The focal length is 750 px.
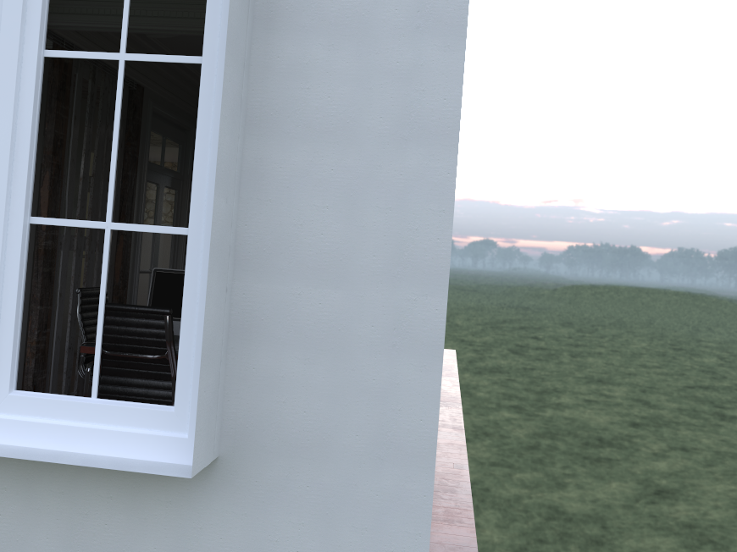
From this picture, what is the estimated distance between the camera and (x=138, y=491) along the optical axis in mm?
2485

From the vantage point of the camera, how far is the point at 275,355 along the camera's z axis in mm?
2433

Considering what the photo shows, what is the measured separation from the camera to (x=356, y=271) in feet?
7.89

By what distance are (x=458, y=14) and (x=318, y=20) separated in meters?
0.45

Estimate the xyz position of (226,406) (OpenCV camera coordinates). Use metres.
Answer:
(-0.46, 0.43, 2.45)

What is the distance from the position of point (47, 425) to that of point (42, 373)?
331 cm

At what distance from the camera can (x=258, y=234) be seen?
8.00ft

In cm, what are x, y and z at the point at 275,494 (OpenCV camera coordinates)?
(-30, 70, 244)

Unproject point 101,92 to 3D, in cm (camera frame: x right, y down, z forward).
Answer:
(-217, -149, 599)

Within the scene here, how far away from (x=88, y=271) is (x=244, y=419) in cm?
407

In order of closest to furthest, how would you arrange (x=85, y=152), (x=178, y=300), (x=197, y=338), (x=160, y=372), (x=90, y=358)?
(x=197, y=338) < (x=160, y=372) < (x=178, y=300) < (x=90, y=358) < (x=85, y=152)

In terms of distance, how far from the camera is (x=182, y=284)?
4765mm

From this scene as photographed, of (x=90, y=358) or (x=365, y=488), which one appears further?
(x=90, y=358)

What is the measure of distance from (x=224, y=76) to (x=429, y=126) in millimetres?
657

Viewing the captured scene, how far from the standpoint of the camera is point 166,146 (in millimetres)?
7479

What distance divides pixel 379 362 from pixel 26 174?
1286 mm

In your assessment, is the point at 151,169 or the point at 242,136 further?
the point at 151,169

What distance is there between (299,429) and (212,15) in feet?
4.41

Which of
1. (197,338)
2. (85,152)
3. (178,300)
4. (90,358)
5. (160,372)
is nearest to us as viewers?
(197,338)

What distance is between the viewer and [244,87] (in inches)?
94.4

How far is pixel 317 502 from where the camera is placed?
95.4 inches

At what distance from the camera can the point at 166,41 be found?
19.4ft

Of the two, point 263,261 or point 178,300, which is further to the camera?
point 178,300
